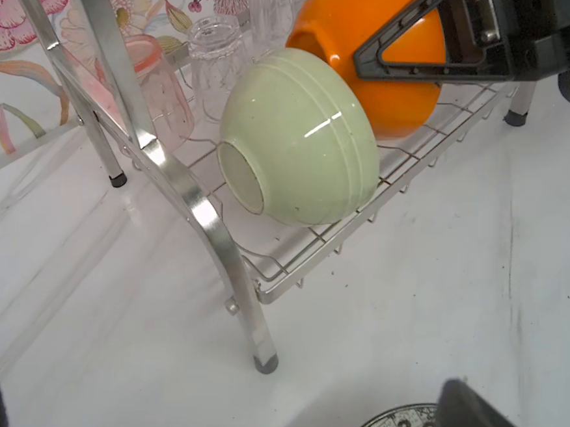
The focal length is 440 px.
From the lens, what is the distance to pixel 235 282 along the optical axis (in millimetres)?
234

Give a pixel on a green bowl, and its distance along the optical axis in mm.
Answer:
(300, 138), 250 mm

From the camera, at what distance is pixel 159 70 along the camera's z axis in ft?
1.12

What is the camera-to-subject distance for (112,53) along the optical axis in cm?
18.5

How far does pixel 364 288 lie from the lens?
342 millimetres

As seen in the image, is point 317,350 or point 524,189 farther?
point 524,189

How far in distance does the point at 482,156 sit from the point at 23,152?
509mm

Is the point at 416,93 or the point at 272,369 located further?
the point at 272,369

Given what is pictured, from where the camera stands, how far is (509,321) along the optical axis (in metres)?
0.32

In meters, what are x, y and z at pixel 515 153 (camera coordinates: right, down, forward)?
(0.195, -0.051, 0.409)

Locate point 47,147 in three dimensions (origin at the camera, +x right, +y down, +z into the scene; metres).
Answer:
(-0.276, -0.072, 0.471)

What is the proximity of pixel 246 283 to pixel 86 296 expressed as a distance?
18.5 centimetres

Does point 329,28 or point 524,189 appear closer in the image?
point 329,28

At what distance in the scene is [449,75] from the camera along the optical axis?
0.813 ft

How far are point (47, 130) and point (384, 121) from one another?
436mm

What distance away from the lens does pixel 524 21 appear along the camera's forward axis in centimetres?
23.3

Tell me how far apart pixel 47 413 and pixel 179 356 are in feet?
0.32

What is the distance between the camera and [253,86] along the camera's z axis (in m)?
0.26
